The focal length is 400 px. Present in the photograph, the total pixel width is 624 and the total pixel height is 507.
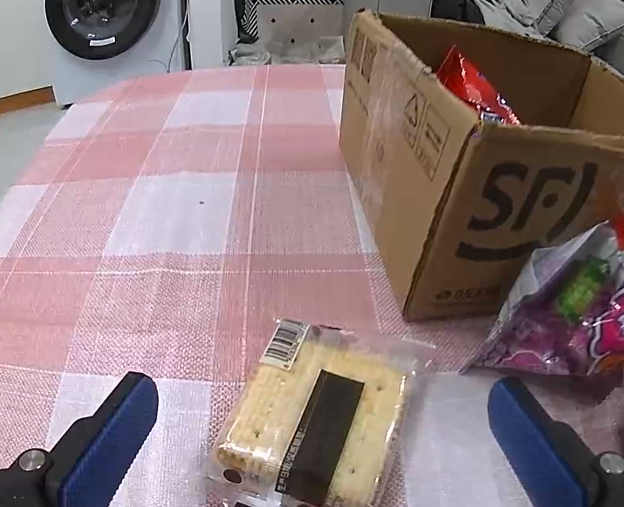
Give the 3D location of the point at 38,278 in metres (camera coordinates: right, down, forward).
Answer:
(-0.209, 0.018, 0.249)

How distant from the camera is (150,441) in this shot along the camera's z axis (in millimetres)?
177

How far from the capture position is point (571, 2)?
61.20 inches

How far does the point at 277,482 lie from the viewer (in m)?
0.156

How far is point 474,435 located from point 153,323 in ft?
0.655

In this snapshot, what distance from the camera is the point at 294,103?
454 mm

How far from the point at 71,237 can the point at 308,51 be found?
2218mm

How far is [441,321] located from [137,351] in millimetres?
188

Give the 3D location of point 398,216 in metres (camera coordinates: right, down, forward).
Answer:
(0.052, -0.023, 0.234)

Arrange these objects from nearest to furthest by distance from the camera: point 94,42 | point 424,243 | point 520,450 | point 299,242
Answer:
point 520,450, point 424,243, point 299,242, point 94,42

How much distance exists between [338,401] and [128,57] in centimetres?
218.0

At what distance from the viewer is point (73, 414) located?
0.181m

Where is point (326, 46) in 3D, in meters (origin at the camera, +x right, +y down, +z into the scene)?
(0.082, -1.266, 2.184)

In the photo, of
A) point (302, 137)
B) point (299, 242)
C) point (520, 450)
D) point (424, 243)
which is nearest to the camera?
point (520, 450)

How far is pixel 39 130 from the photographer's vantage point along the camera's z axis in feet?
5.808

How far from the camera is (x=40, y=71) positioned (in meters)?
1.686

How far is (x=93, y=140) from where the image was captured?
39.2 cm

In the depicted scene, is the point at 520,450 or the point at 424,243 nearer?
the point at 520,450

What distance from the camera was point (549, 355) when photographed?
0.586 ft

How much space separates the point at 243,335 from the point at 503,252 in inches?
6.20

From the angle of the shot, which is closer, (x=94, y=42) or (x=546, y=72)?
(x=546, y=72)

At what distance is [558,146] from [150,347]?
0.807 ft

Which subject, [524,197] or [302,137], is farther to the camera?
[302,137]
